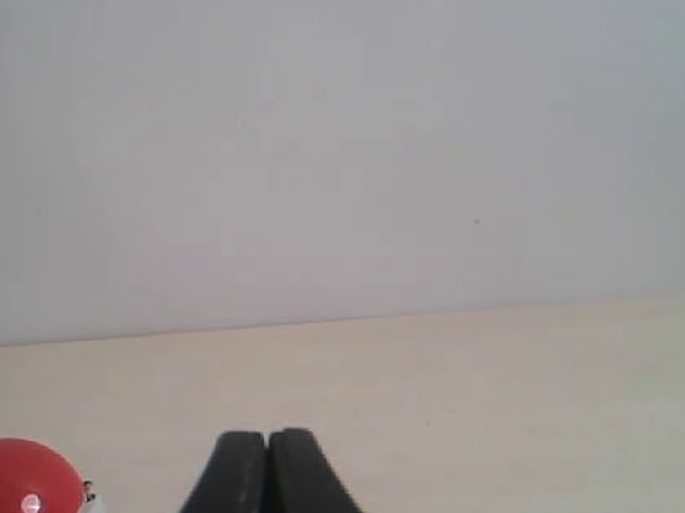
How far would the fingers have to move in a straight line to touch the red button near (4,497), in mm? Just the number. 331
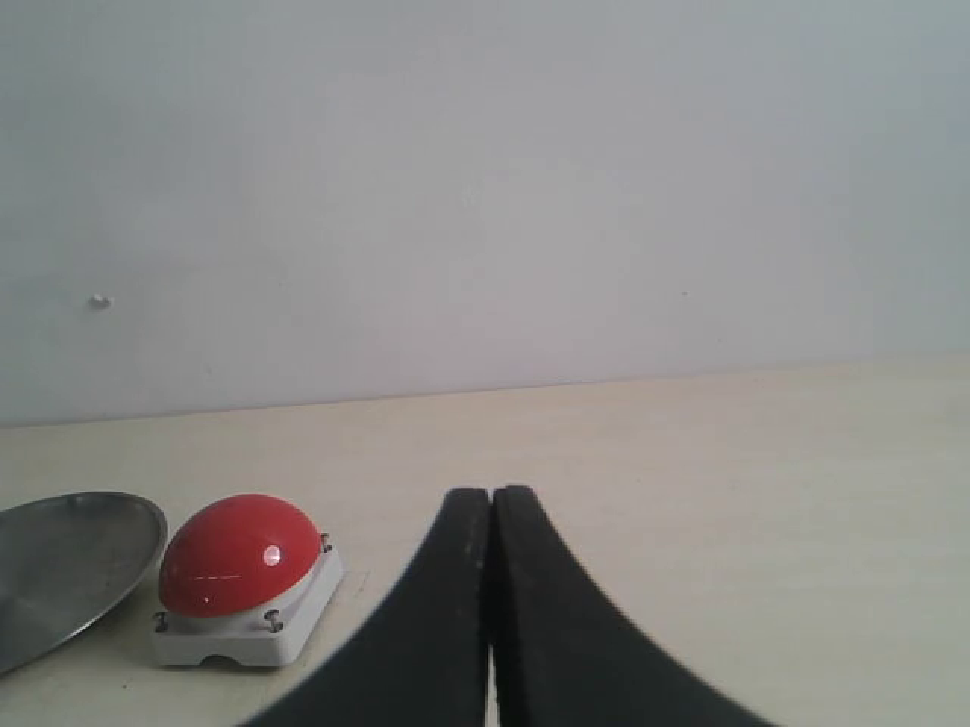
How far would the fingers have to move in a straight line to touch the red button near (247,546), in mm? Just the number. 332
